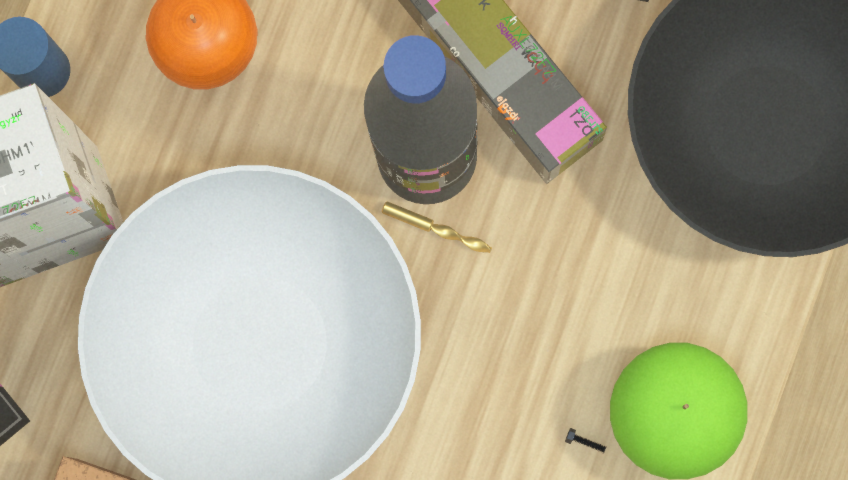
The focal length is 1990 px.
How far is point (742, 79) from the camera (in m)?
1.187
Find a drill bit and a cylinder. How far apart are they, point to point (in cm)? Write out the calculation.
Drill bit: pixel (429, 226), depth ≈ 117.6 cm
Cylinder: pixel (32, 56), depth ≈ 114.0 cm
Gap in the image plane ≈ 24.7 cm
Depth gap = 117.6 - 114.0 = 3.6 cm
Distance = √(gap in the image plane² + depth gap²) = √(24.7² + 3.6²) = 25.0 cm
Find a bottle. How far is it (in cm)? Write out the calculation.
Pixel: (422, 122)
Opposite edges: (365, 119), (476, 119)
Apparent span = 476 - 365 = 111 px
Real span ≈ 5.8 cm
Distance = focal length · real span / apparent span = 1990 · 5.8 / 111 = 104.0 cm
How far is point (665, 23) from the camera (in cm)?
114.5
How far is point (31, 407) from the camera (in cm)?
117.5
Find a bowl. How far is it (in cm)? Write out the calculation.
Pixel: (249, 330)
Opposite edges: (79, 322), (420, 322)
Apparent span = 420 - 79 = 341 px
Real span ≈ 19.2 cm
Distance = focal length · real span / apparent span = 1990 · 19.2 / 341 = 112.0 cm
